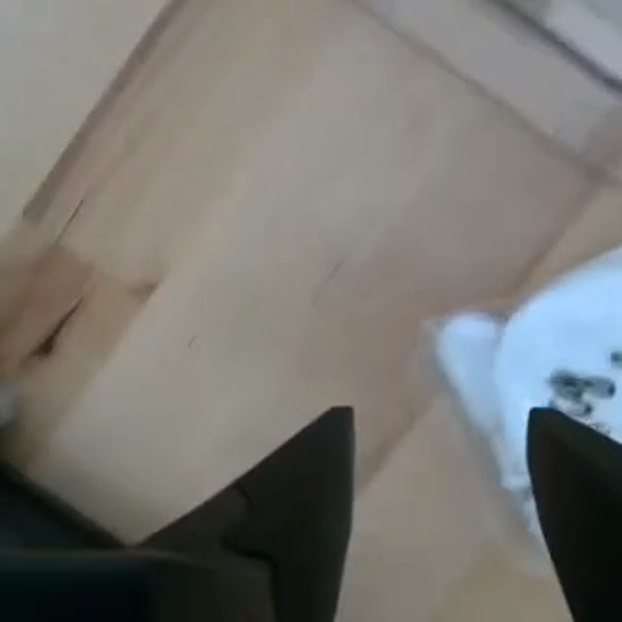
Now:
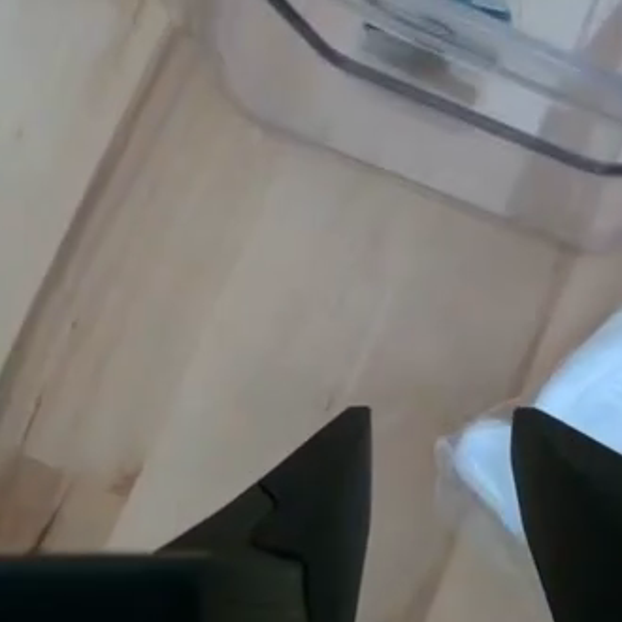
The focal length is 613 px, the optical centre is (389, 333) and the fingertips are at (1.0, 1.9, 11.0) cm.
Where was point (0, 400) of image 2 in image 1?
[51, 189]
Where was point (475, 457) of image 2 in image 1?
[456, 345]
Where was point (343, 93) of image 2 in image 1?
out of view
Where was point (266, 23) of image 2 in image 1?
out of view
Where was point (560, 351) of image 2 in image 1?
[561, 267]
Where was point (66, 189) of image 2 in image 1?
[144, 5]
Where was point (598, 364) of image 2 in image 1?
[588, 286]
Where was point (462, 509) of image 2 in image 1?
[433, 387]
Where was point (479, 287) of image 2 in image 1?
[502, 192]
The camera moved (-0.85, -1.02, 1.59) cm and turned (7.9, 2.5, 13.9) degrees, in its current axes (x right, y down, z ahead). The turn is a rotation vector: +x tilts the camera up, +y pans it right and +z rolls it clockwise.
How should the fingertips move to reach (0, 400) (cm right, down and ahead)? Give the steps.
Match in image 1: (51, 189)
Lens distortion: small
With the camera's turn undone = (51, 189) rotated by (-7.9, -2.5, -13.9) degrees = (5, 361)
Parallax in y = 361 − 400 = -39 px
Pixels from centre = 361 − 333 = 28 px
Depth = (focal length × move down − pixels from centre × move ahead) / parallax = (613 × (-1.02) − 28 × 1.59) / (-39) = (-625.26 − 44.52) / (-39) = -669.78 / (-39) = 17.2 cm
Right of the camera = (x − centre x) × depth / focal length = (0 − 389) × 17.2 / 613 = -10.9 cm
Down from the camera = (y − centre y) × depth / focal length = (400 − 333) × 17.2 / 613 = 1.9 cm
Offset = (right, down, depth) − fingertips = (-10.9, 1.9, 17.2) − (1.0, 1.9, 11.0) = (-11.9, 0.0, 6.2) cm
Is that point where the fingertips would close? no
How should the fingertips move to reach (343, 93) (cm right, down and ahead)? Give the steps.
Match in image 1: out of view, so can't triangulate
Depth by eye ≈ 18.0 cm
Right of the camera = (x − centre x) × depth / focal length = (343 − 389) × 18.0 / 613 = -1.4 cm
Down from the camera = (y − centre y) × depth / focal length = (93 − 333) × 18.0 / 613 = -7.0 cm
Offset = (right, down, depth) − fingertips = (-1.4, -7.0, 18.0) − (1.0, 1.9, 11.0) = (-2.4, -8.9, 7.0) cm
Is that point where the fingertips would close? no
